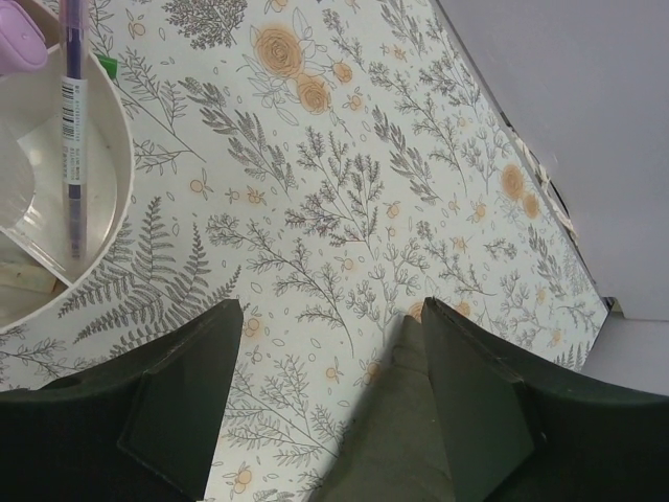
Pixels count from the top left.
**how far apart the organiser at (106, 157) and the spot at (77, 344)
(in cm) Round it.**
roughly 12 cm

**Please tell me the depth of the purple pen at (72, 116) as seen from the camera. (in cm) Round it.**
It's about 17 cm away.

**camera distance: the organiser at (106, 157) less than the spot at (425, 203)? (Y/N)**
Y

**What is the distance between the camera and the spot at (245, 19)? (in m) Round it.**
Close to 0.31 m.

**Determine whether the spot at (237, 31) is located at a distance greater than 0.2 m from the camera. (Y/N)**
Y

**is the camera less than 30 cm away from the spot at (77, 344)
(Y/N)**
Y

